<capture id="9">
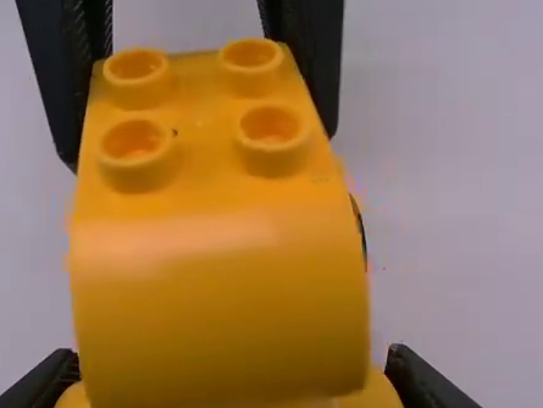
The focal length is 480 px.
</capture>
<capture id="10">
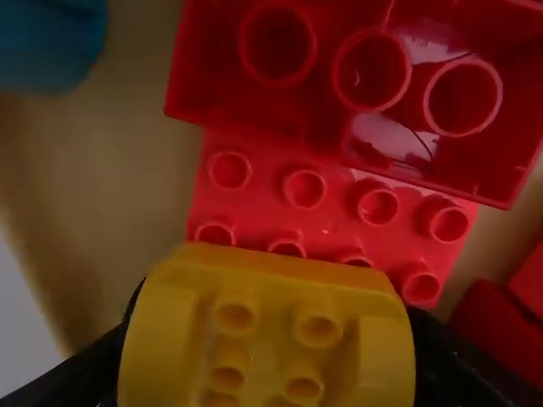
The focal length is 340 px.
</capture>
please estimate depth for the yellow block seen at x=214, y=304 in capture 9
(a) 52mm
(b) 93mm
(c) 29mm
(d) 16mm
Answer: a
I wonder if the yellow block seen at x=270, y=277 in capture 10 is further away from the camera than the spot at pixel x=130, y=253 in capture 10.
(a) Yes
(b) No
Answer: b
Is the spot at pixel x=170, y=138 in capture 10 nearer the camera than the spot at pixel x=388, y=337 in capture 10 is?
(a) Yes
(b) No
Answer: b
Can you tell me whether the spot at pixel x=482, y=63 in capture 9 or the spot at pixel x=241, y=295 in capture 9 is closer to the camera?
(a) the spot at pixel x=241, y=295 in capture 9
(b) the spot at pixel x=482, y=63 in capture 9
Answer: a
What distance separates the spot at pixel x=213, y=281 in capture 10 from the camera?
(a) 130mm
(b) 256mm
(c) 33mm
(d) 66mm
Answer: d
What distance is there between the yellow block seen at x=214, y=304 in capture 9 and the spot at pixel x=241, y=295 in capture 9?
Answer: 3mm.
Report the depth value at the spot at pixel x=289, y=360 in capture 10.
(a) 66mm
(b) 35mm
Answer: a
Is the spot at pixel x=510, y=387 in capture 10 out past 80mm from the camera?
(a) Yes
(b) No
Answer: b
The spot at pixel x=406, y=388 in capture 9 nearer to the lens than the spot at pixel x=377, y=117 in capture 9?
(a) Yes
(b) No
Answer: a
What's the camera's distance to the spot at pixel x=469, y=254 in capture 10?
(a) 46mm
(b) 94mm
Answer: b
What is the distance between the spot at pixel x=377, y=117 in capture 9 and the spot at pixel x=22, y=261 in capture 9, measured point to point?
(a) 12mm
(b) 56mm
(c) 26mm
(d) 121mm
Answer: d
